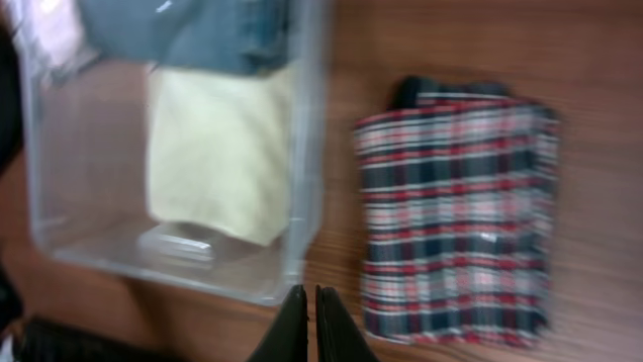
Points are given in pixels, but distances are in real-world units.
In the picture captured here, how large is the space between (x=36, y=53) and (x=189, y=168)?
11.22 inches

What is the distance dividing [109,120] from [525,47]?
0.501 metres

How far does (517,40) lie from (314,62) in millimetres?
197

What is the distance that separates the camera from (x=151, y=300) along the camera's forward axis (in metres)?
0.459

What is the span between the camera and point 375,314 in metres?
0.327

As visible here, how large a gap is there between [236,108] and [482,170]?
0.241 meters

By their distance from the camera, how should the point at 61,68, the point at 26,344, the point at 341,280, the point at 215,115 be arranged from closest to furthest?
the point at 215,115 → the point at 341,280 → the point at 61,68 → the point at 26,344

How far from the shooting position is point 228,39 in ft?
0.955

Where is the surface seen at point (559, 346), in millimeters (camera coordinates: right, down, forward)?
(239, 166, 329)

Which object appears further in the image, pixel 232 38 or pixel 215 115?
pixel 215 115

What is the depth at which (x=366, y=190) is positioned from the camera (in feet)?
1.049

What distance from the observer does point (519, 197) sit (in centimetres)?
28.3

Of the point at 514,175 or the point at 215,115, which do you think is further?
the point at 215,115

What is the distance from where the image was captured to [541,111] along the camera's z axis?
28.5 cm

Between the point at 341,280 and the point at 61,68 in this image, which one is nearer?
the point at 341,280

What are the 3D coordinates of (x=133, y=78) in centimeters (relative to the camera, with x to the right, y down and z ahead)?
(-24.5, -13.4, 42.3)

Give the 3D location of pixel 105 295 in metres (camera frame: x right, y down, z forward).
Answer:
(-0.321, 0.171, 0.482)

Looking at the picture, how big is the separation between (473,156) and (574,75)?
0.403 feet

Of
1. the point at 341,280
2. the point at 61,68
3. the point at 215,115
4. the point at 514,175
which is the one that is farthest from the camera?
the point at 61,68

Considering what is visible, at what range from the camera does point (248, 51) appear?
287 millimetres

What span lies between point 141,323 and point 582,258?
21.69 inches

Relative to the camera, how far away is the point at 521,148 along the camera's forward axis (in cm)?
28.2

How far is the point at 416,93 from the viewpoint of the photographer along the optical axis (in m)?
0.286
